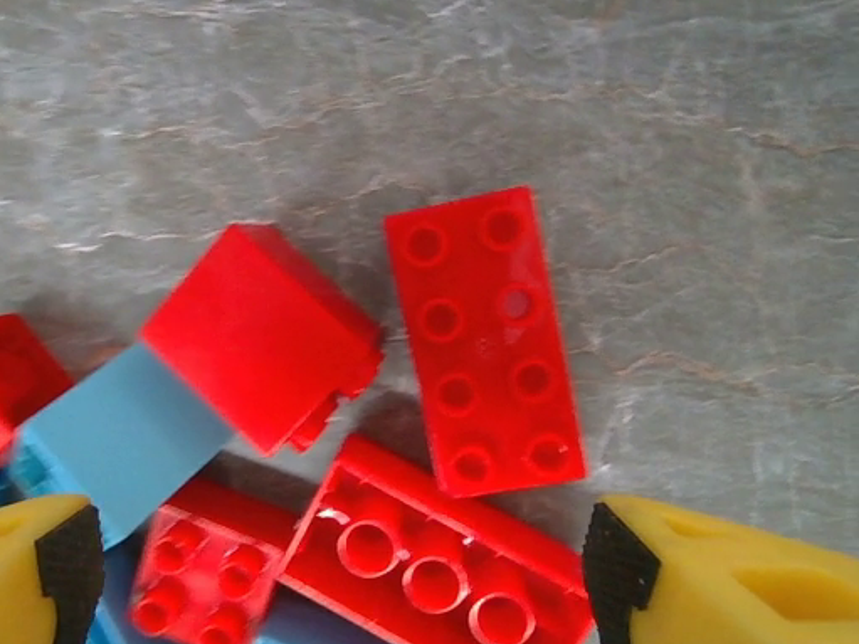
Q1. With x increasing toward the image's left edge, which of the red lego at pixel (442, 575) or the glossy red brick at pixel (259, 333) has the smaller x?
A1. the red lego

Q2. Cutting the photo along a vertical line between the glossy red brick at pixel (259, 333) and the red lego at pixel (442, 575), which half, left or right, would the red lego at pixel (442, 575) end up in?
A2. right

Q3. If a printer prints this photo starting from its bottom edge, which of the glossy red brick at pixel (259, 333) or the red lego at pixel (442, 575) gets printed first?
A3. the red lego

